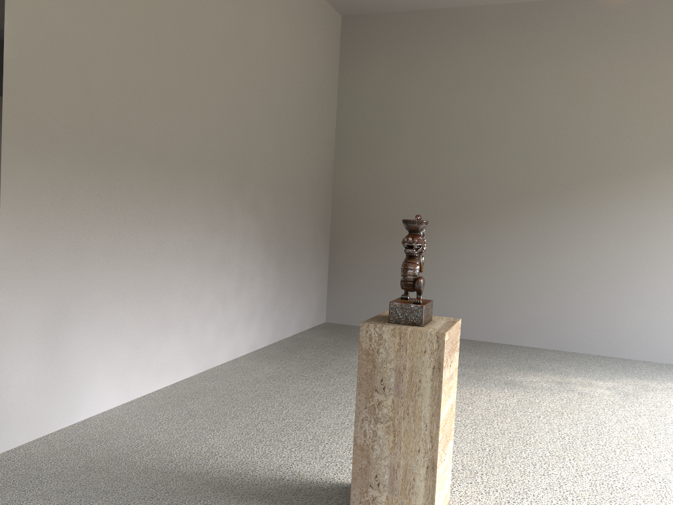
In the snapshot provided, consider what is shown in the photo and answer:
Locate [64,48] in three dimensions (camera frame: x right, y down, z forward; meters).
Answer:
(-1.20, -0.88, 2.58)

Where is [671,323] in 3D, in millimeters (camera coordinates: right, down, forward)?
(2722, 622, 4738)

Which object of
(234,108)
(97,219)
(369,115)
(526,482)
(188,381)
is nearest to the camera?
(526,482)

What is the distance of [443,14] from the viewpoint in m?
5.31

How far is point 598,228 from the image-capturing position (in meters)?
4.91

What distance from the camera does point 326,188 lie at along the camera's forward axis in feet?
18.4

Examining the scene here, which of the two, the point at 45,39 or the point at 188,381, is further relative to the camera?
the point at 188,381

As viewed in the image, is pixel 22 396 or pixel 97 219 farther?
pixel 97 219

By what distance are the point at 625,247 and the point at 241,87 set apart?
11.0 ft

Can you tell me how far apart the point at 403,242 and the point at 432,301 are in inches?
9.9

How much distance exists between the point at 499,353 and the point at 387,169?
197 centimetres

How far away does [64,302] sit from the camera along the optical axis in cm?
267

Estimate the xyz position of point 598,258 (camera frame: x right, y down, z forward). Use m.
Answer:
(2.21, 0.10, 4.92)

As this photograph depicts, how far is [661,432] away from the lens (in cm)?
310

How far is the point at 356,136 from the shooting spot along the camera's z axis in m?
5.64

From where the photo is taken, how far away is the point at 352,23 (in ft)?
18.4

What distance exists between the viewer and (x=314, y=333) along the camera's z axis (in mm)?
5236

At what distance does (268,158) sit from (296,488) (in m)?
2.75

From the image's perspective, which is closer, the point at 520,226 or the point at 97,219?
the point at 97,219

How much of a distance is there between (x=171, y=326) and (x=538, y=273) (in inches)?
126

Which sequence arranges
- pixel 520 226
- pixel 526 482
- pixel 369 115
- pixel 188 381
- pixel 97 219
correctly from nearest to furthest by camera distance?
pixel 526 482 → pixel 97 219 → pixel 188 381 → pixel 520 226 → pixel 369 115

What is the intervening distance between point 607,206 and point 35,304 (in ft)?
14.2

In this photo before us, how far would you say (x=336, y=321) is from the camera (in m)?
5.77
